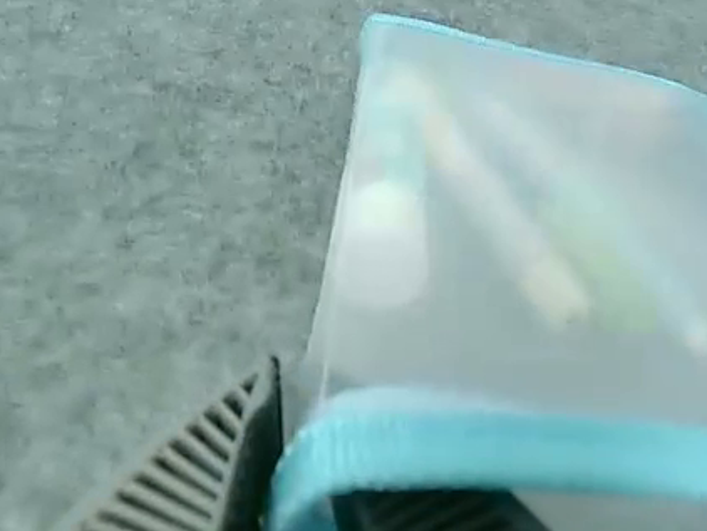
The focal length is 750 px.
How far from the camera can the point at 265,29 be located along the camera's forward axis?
26.1 centimetres

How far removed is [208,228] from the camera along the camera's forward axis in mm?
222

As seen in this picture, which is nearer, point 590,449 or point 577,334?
point 590,449

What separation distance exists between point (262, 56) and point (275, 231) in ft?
0.227

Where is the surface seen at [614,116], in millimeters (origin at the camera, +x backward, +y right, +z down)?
(-235, 81, -47)

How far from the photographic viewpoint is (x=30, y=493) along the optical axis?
0.604ft

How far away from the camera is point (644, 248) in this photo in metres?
0.208

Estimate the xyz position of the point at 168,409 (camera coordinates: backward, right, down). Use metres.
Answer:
(-0.194, -0.047, 0.037)

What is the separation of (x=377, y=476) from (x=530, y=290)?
0.115 m

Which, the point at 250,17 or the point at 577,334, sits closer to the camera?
the point at 577,334

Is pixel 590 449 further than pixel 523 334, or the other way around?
pixel 523 334

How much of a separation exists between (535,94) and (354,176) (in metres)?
0.068

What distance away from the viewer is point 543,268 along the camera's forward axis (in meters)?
0.202

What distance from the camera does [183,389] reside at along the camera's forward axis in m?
0.197

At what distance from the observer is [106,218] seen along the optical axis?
0.223 metres

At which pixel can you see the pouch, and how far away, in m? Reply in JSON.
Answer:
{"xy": [597, 263], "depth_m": 0.204}

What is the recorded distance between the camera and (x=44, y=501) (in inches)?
7.21

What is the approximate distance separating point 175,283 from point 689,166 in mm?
156
